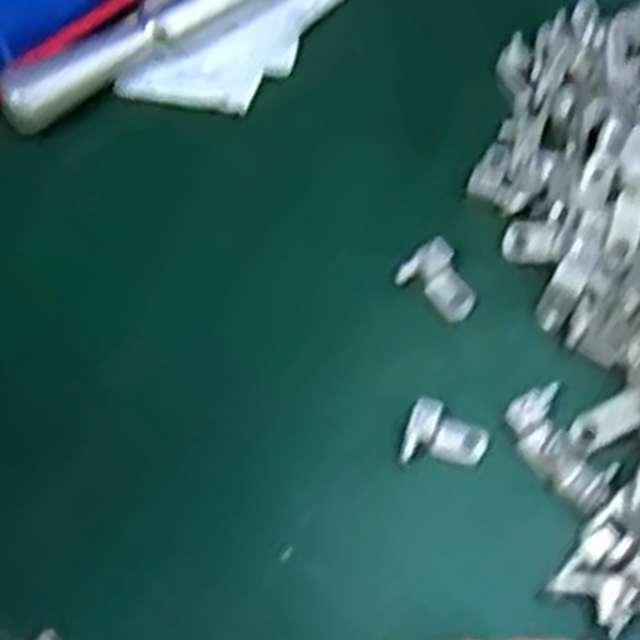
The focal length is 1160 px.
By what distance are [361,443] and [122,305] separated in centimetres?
9.5

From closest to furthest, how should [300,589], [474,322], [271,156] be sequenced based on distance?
[300,589] < [474,322] < [271,156]

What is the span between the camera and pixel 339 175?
15.93 inches

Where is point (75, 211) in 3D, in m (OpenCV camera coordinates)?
(-0.084, -0.038, 0.400)

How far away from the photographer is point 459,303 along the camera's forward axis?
0.373 metres

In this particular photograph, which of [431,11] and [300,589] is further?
[431,11]

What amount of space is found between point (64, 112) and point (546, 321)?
7.22 inches

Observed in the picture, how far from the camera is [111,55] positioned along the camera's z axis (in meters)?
0.414

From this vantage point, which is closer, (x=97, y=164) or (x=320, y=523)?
(x=320, y=523)

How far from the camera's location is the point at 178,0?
0.414 metres

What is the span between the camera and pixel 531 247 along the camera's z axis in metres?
0.377

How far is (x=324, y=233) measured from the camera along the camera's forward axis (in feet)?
1.291

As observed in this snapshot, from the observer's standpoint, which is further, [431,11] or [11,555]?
[431,11]

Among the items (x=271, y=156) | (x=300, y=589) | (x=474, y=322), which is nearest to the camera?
(x=300, y=589)

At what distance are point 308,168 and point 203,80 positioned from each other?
5.3 centimetres

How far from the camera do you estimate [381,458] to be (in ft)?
1.157

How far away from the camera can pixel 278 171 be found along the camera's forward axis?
40.9cm

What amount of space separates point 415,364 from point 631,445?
70 mm

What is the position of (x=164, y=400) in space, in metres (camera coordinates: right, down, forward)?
(-0.050, 0.026, 0.372)

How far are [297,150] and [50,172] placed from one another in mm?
87

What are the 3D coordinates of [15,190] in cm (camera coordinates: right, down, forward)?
(-10.6, -4.5, 40.4)

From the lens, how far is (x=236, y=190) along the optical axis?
1.327 ft

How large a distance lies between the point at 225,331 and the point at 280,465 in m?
0.051
